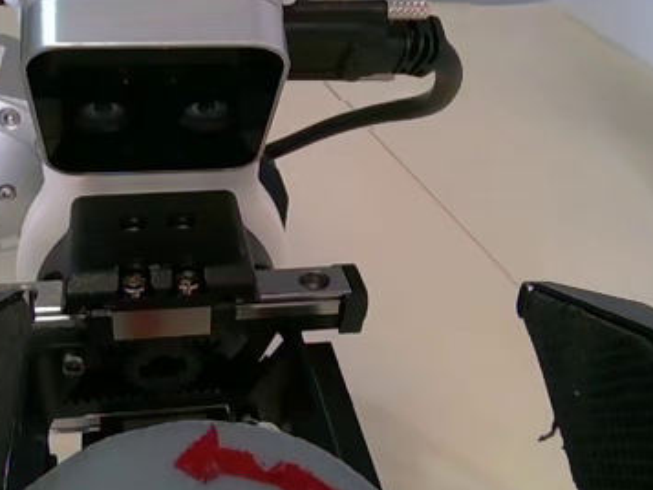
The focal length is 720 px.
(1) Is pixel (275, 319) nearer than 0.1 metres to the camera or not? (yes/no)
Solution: No.
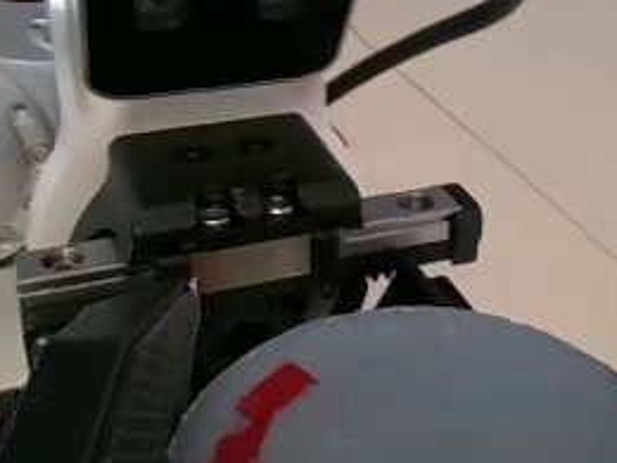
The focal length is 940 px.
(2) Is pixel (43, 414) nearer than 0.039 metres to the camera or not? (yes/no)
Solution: No.
